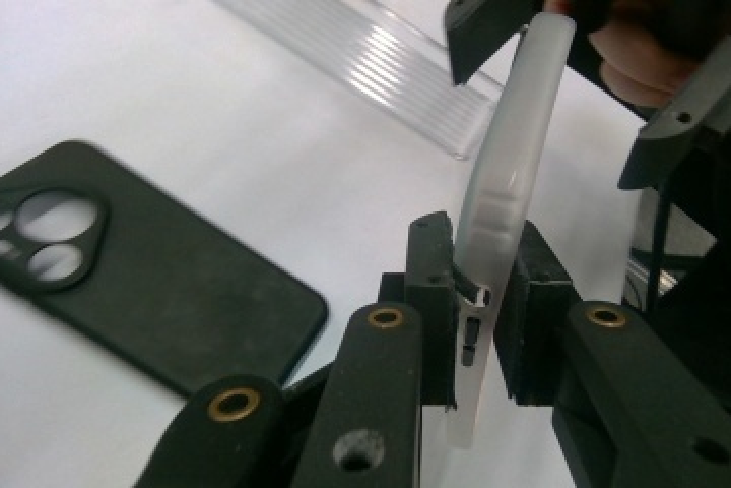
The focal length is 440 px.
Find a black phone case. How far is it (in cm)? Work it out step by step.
Location: (173, 293)
Opposite edges: (101, 342), (186, 210)
Apparent span = sqrt((186 - 101)^2 + (342 - 210)^2) = 157 px
Real span: about 7.4 cm
Depth = focal length * real span / apparent span = 440 * 7.4 / 157 = 20.7 cm
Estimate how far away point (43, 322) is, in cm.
19.2
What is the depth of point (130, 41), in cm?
28.4
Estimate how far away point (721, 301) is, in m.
0.363
